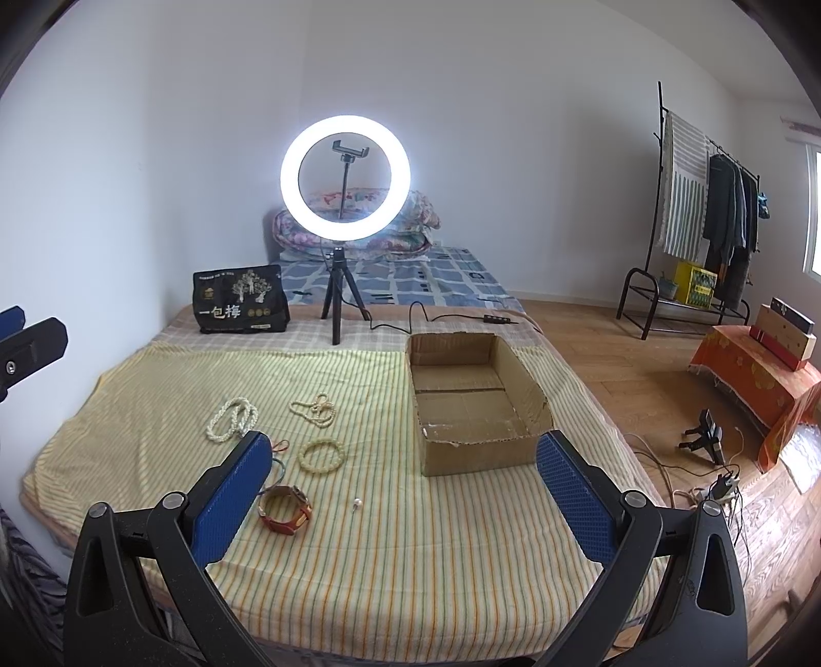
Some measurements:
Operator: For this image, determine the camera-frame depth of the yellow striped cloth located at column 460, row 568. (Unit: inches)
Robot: ~9.5 in.
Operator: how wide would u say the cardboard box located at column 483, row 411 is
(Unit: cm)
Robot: ~18.4 cm.
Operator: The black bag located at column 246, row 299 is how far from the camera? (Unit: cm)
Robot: ~64.7 cm.
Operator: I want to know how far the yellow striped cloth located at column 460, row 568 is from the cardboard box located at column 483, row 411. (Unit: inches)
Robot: ~9.7 in.
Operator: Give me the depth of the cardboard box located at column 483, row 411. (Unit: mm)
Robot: ~451 mm.
